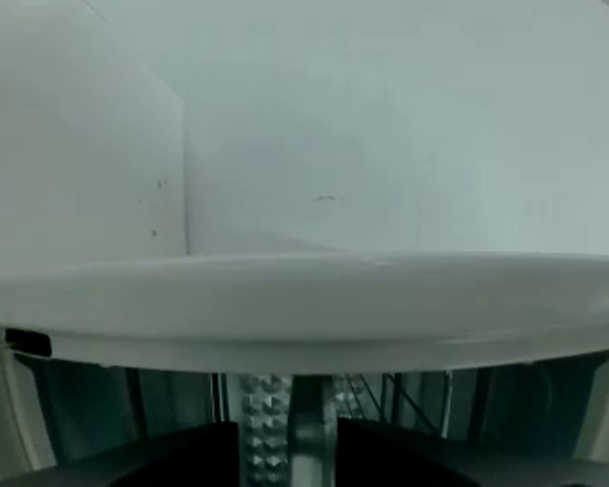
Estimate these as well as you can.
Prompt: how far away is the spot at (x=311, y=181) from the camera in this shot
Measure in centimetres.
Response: 30.6

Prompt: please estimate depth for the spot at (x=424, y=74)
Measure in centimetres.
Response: 31.3

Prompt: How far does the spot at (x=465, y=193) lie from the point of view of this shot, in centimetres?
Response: 31.2

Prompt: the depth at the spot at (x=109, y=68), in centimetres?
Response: 16.5

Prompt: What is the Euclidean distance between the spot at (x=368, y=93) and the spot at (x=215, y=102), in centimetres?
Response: 18.1

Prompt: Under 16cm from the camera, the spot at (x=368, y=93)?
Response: no

